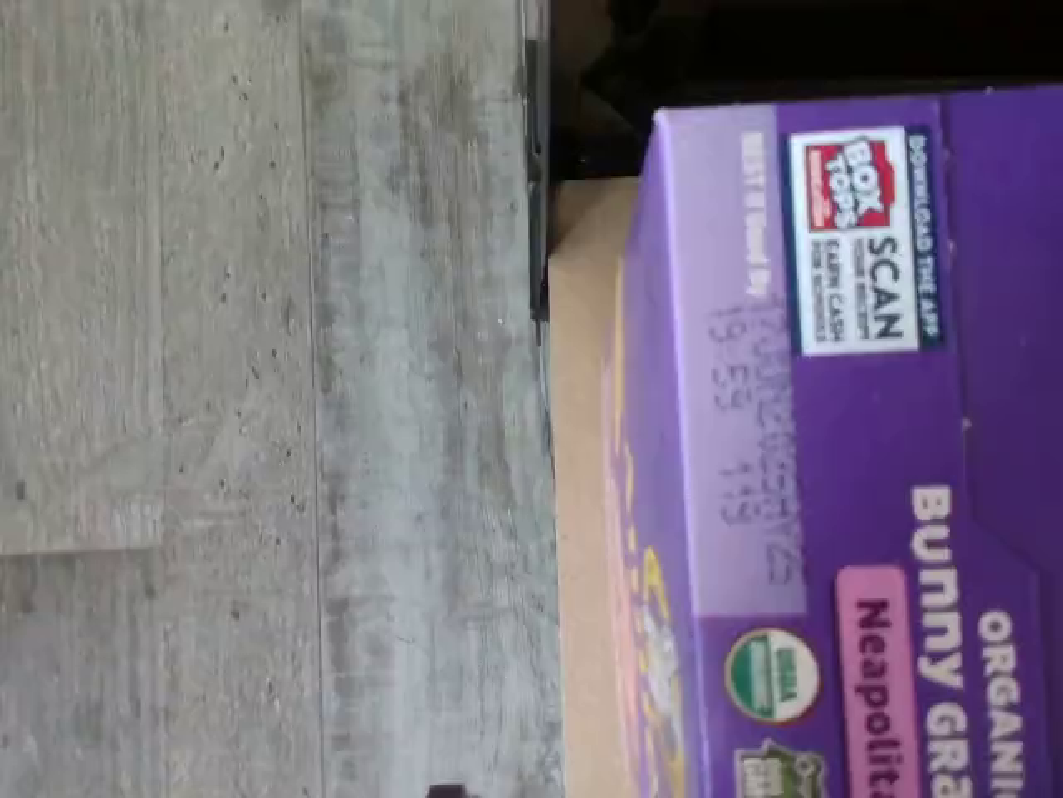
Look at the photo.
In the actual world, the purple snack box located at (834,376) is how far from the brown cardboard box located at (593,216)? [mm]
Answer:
215 millimetres
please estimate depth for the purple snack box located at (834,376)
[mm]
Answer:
109 millimetres
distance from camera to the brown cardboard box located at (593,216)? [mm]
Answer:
315 millimetres
